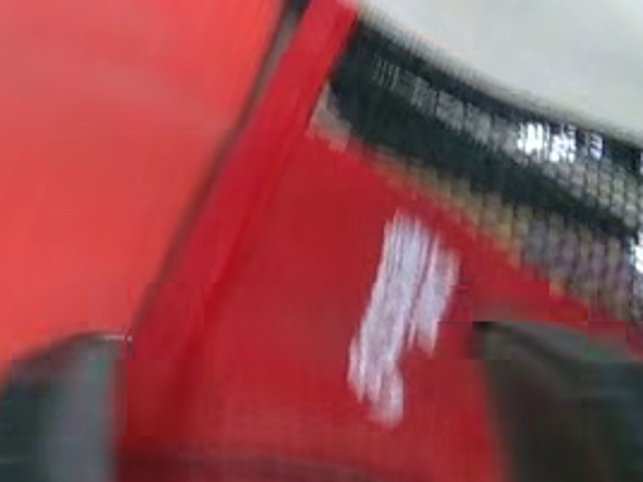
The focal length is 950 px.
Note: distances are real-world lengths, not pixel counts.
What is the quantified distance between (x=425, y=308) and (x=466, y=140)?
0.174 ft

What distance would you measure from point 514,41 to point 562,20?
28 mm

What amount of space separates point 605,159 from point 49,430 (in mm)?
185

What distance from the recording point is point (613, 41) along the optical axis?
294 mm

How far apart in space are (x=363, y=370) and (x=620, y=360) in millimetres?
76

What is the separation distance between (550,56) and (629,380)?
200 mm

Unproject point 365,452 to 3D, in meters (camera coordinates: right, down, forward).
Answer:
(0.007, 0.034, 0.154)

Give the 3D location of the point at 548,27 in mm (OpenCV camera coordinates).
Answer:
(65, -62, 283)

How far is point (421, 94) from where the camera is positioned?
0.218 metres

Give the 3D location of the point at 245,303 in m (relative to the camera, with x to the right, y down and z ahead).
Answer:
(-0.013, 0.011, 0.161)

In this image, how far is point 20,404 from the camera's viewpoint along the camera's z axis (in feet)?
0.263

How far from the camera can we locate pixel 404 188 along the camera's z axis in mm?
197

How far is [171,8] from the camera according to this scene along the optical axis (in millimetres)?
200

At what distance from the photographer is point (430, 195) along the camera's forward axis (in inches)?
7.86

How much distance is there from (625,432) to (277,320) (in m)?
0.088

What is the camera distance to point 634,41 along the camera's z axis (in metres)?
0.299

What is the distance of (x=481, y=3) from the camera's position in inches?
10.88

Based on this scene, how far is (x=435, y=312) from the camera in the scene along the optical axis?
179 millimetres
